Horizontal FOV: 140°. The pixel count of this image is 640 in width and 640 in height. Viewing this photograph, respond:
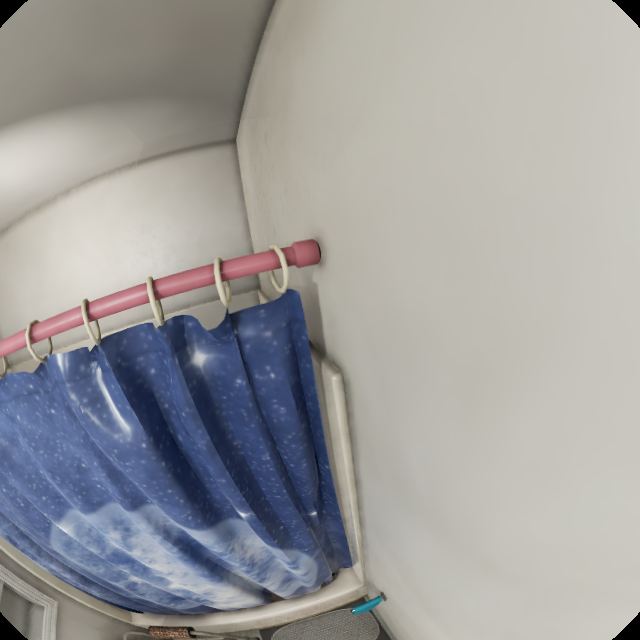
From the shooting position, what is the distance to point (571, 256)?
0.072 meters

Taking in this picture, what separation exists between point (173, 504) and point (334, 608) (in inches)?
66.35

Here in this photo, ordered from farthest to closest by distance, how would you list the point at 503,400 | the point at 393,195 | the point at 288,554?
the point at 288,554 → the point at 393,195 → the point at 503,400

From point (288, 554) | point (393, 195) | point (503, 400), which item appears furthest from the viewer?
point (288, 554)

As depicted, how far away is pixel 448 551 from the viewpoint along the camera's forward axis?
0.633 ft

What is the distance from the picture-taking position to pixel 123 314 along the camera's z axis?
89.4cm

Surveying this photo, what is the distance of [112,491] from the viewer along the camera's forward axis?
0.331 meters

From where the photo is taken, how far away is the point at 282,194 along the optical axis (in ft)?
1.458

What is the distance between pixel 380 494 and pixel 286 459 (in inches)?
7.67

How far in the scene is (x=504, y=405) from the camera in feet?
0.409

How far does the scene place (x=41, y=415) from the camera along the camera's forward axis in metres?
0.246

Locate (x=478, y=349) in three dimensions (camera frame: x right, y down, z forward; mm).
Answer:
(97, 18, 140)

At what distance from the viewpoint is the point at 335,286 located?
33.0 centimetres

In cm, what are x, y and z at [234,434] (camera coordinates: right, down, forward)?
(-15.4, 20.7, 42.3)

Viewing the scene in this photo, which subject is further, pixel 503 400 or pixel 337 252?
pixel 337 252

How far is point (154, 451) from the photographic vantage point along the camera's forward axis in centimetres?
33.0

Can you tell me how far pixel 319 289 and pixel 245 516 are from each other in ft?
1.614

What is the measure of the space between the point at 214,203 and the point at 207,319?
0.481 m

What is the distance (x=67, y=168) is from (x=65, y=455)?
0.896 metres

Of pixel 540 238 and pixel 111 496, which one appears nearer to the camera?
pixel 540 238

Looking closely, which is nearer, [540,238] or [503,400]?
[540,238]

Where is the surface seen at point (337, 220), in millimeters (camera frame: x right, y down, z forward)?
(19, -110, 273)

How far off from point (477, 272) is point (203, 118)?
0.910 meters
